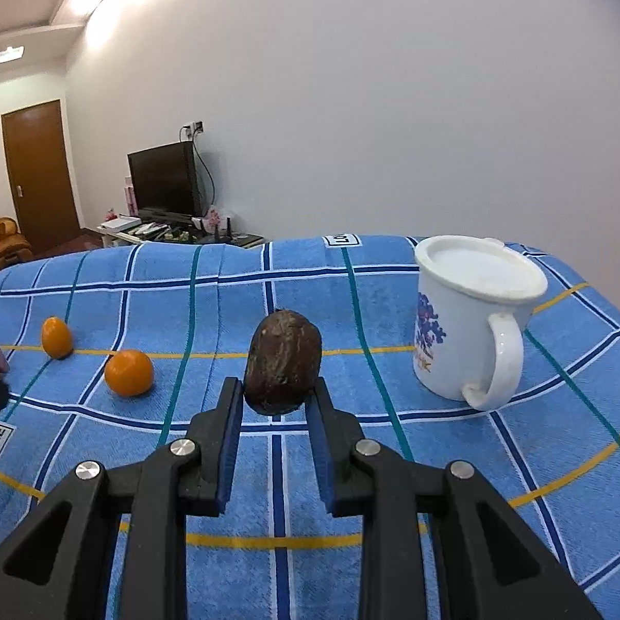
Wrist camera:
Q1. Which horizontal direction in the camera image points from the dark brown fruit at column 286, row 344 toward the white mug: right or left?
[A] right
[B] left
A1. A

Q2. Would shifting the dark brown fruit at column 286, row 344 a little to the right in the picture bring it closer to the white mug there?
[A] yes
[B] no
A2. A

